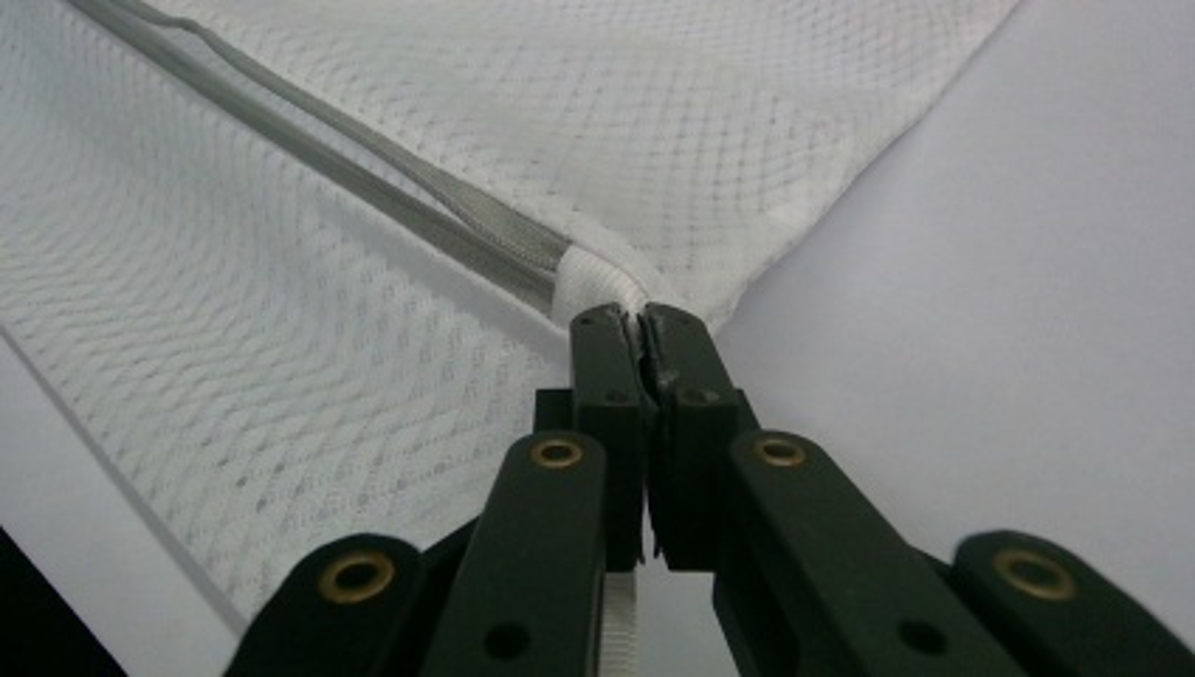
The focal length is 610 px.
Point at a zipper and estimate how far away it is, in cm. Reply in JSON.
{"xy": [503, 246], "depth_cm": 14.3}
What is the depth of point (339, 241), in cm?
16.1
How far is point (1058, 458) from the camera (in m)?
0.146
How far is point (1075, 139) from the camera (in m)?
0.208
